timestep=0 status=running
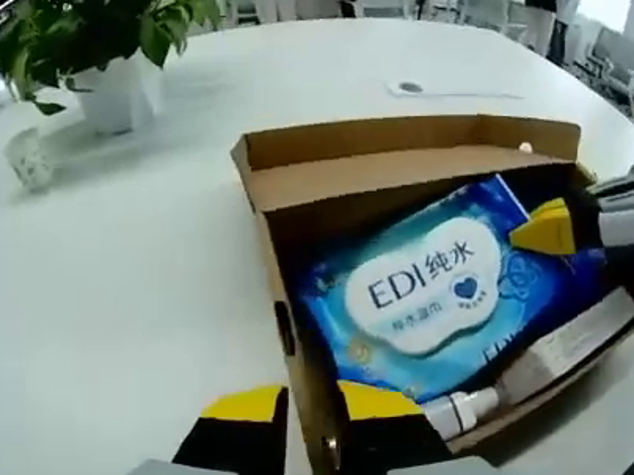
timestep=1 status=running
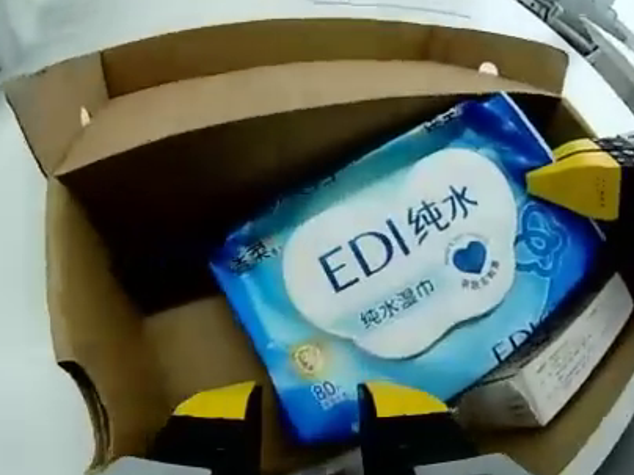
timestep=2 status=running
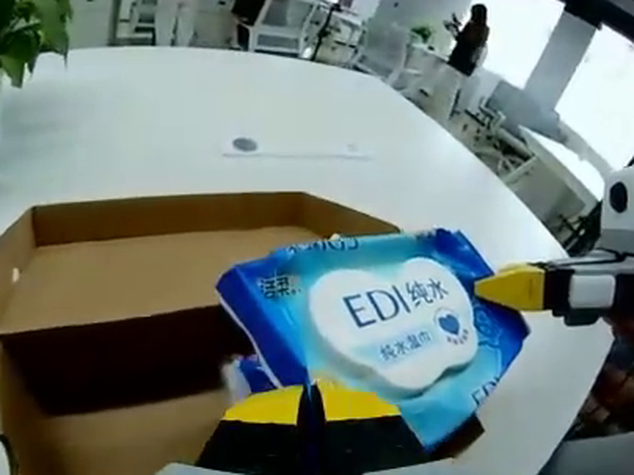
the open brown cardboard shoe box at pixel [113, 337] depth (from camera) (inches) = 6.6
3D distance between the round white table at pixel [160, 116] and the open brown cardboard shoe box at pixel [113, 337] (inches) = 17.6
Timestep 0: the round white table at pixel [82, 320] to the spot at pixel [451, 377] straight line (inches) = 11.9
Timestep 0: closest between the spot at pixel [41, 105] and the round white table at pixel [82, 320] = round white table at pixel [82, 320]
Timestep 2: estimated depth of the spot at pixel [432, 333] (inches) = 6.1
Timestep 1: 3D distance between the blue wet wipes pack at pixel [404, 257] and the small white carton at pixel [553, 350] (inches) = 3.2
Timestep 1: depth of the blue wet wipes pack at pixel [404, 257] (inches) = 5.1
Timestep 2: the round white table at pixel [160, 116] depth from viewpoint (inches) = 19.5
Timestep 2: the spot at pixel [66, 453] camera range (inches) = 5.8
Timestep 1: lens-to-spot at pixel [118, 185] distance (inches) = 3.9
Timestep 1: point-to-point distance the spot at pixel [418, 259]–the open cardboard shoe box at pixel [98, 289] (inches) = 4.8
